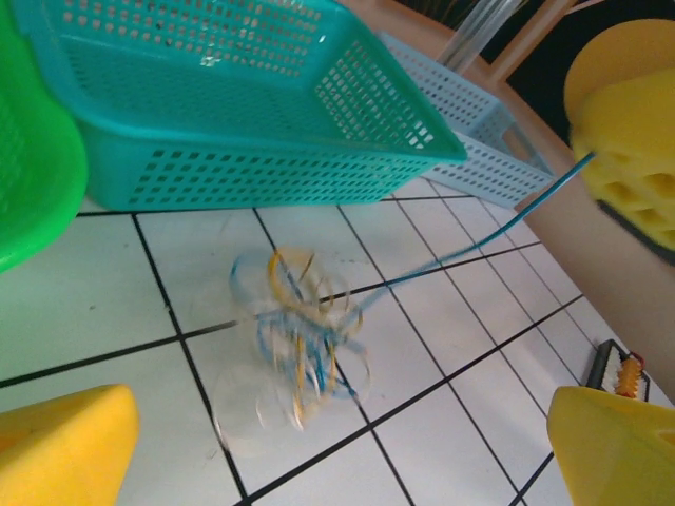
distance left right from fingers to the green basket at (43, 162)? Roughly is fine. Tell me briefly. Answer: Something like 12 centimetres to the left.
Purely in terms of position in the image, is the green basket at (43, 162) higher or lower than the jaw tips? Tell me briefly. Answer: The green basket at (43, 162) is higher in the image.
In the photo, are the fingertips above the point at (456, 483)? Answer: Yes.
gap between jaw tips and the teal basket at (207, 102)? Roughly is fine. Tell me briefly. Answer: Something like 39 centimetres.
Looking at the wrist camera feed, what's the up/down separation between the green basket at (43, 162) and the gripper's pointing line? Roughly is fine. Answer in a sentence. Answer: Shift 3 centimetres up to line up.
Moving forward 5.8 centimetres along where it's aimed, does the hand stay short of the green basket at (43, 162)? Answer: Yes
